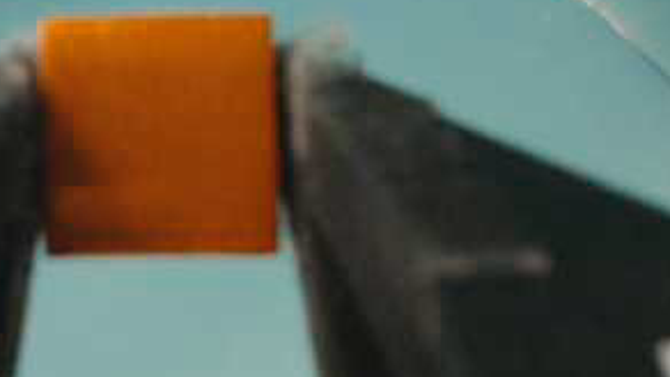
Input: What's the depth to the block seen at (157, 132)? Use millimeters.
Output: roughly 141 mm
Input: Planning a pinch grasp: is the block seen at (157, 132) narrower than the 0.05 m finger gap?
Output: yes
